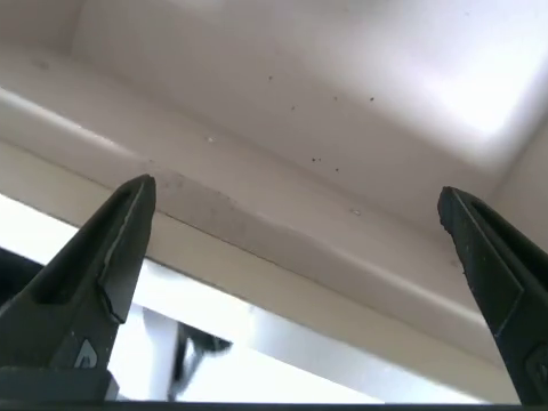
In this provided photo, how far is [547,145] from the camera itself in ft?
0.803

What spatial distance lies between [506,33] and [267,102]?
0.170 m

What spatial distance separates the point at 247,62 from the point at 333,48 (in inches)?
2.40

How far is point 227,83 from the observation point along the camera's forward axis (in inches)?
10.43

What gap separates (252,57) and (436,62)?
129 mm

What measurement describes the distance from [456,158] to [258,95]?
0.155 meters

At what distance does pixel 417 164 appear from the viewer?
0.282 metres

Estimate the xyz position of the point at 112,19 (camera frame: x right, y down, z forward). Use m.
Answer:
(-0.110, -0.126, 0.251)

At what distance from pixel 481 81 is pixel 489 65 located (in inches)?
0.45

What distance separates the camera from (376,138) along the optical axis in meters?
0.277

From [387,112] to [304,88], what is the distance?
0.208 ft

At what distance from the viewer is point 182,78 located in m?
0.263

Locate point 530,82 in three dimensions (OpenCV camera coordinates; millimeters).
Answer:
(180, -86, 260)

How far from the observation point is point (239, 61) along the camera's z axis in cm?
26.0

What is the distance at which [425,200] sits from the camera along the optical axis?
287 mm

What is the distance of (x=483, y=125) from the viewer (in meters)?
0.271

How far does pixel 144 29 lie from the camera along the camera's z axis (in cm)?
25.3

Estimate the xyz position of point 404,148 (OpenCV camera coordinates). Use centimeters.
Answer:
(9.8, -4.2, 27.9)
